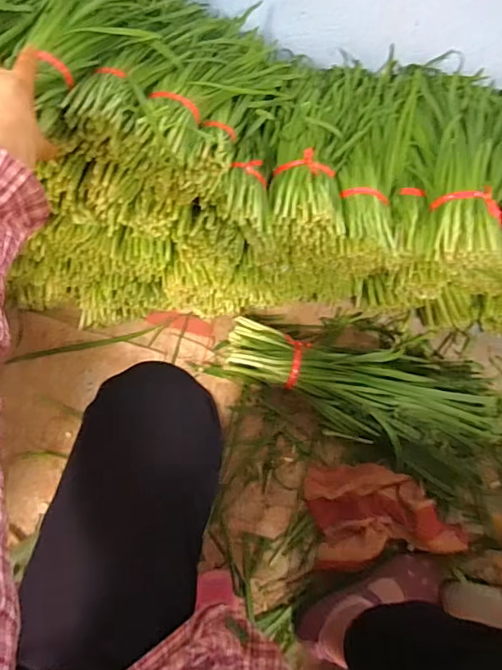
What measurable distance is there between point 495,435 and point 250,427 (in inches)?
15.51

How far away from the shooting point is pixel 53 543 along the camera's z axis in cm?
39.4

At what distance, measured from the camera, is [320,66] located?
0.841 m

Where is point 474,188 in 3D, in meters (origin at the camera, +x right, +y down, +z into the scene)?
(0.331, -0.220, 0.711)

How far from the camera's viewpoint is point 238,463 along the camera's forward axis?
819 mm

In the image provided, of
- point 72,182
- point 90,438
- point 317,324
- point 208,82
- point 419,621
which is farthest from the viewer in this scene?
point 317,324

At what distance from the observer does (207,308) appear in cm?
80.1

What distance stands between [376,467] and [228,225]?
48.4 centimetres

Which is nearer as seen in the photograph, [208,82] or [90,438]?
[90,438]

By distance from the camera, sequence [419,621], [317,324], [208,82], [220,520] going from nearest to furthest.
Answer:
[208,82], [419,621], [220,520], [317,324]

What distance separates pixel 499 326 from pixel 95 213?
2.269 ft

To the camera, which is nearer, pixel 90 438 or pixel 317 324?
pixel 90 438

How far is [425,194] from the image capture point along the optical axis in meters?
0.752

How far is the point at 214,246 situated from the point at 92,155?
0.659 feet

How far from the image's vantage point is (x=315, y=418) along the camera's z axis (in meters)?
0.829

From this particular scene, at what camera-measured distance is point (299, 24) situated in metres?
0.778

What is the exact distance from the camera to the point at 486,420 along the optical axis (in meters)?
0.803

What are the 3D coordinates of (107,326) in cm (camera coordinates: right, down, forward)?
(-25.2, -1.5, 81.2)

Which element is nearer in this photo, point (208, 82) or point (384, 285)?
point (208, 82)

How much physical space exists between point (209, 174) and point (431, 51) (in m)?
0.498

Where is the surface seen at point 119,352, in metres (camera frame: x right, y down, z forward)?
(-0.233, 0.031, 0.825)

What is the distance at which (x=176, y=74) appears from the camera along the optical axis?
609 mm

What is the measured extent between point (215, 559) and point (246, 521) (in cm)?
7.4
